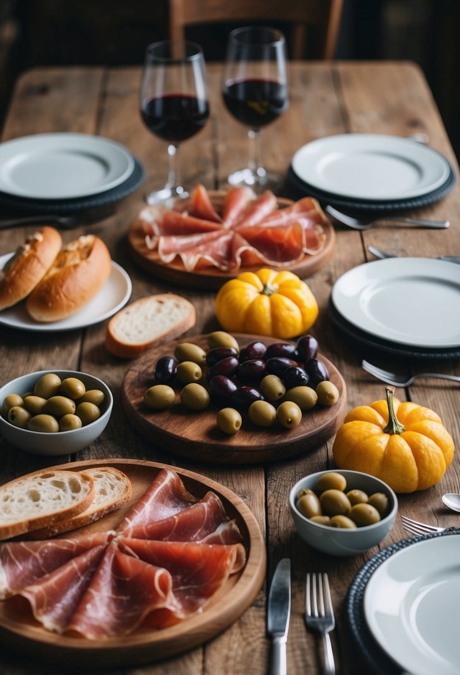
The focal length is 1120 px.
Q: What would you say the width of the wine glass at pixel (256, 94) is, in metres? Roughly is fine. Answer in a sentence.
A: The real width of the wine glass at pixel (256, 94) is roughly 0.09 metres.
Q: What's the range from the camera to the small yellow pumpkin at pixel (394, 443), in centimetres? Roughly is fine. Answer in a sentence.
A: The small yellow pumpkin at pixel (394, 443) sits 113 centimetres from the camera.
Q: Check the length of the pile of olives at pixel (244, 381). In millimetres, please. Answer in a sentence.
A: Along its longest axis, the pile of olives at pixel (244, 381) measures 199 millimetres.
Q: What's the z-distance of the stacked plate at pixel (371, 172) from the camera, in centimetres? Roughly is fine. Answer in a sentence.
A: The stacked plate at pixel (371, 172) is at a depth of 171 centimetres.
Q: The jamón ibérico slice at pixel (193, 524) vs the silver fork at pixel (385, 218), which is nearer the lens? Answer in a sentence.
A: For the jamón ibérico slice at pixel (193, 524) versus the silver fork at pixel (385, 218), closer to the camera is the jamón ibérico slice.
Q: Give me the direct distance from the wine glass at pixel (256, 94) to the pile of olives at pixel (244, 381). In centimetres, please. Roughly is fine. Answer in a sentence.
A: Going straight from the wine glass at pixel (256, 94) to the pile of olives at pixel (244, 381) covers 53 centimetres.
